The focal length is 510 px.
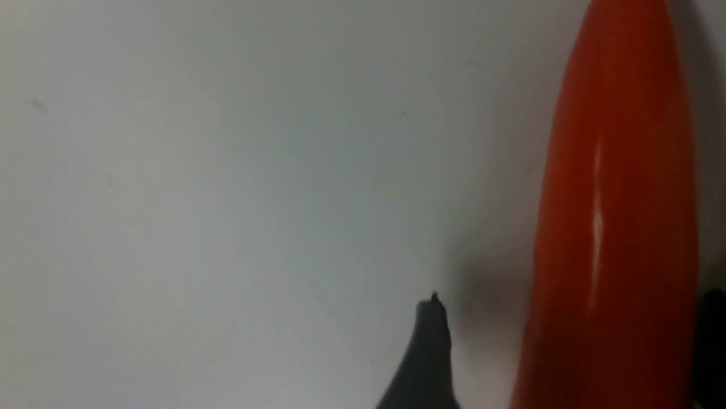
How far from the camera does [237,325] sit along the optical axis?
0.455 feet

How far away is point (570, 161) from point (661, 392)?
1.77 inches

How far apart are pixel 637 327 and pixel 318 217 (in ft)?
0.243

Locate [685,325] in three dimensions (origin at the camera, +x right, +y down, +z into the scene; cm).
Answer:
(5.8, 2.1, 9.6)

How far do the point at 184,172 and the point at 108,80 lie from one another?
3.0cm

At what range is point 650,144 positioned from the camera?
9.0cm

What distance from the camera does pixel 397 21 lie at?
11.8 cm

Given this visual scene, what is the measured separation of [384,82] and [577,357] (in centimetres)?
7.2

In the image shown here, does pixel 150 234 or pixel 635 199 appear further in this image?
pixel 150 234

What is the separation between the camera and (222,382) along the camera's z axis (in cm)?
14.2

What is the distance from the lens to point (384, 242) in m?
0.128

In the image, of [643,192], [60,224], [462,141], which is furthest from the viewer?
[60,224]

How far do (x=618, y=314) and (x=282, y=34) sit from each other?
94 millimetres

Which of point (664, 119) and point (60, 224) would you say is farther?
point (60, 224)

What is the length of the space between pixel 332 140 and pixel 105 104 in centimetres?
6.0

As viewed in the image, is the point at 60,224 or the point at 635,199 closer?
the point at 635,199

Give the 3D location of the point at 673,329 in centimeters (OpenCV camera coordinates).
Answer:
(5.4, 2.1, 9.4)

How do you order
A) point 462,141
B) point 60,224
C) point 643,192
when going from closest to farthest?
1. point 643,192
2. point 462,141
3. point 60,224

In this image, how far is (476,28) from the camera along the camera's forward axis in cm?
11.5

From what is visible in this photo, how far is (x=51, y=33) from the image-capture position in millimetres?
132

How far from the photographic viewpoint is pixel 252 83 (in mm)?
126

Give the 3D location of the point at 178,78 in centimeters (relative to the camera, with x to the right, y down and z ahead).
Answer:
(-4.9, -3.4, 12.9)

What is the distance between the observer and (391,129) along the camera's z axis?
0.123 meters
